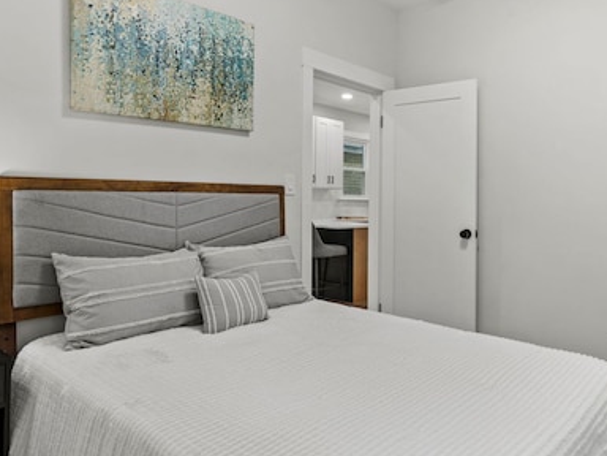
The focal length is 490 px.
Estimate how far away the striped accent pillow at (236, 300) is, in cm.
215.6
